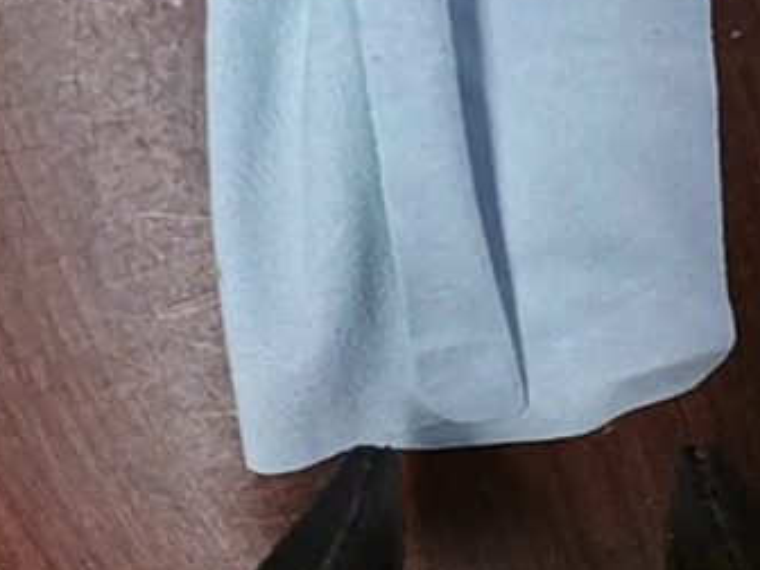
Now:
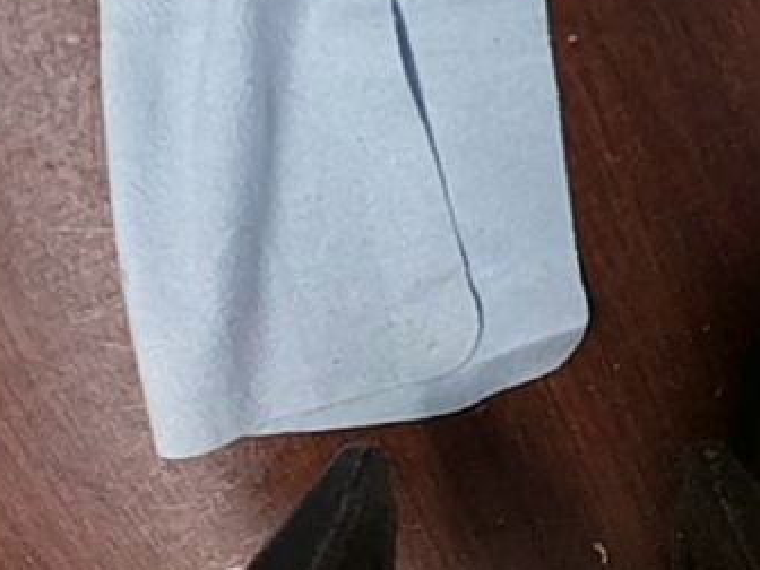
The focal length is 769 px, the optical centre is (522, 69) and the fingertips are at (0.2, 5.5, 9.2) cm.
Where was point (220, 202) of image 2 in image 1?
[328, 195]
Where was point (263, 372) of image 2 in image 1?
[374, 385]
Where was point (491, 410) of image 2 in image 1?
[618, 432]
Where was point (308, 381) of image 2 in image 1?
[421, 395]
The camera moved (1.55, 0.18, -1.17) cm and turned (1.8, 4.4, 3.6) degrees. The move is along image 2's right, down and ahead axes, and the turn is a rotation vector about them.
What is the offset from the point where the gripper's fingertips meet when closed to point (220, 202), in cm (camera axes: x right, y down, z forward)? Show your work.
Same point in image 1: (328, 195)
Lens distortion: too large to triangulate
Estimated depth ≈ 11.6 cm
Right of the camera ≈ -4.9 cm
Down from the camera ≈ 2.1 cm
Offset = (right, down, depth) − fingertips = (-4.9, 2.1, 11.6) − (0.2, 5.5, 9.2) = (-5.1, -3.4, 2.4) cm
Between the fingers? no
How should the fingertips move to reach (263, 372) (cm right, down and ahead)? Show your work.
Same point in image 1: (374, 385)
Lens distortion: too large to triangulate
Estimated depth ≈ 11.4 cm
Right of the camera ≈ -4.2 cm
Down from the camera ≈ 4.9 cm
Offset = (right, down, depth) − fingertips = (-4.2, 4.9, 11.4) − (0.2, 5.5, 9.2) = (-4.4, -0.6, 2.2) cm
Between the fingers? no
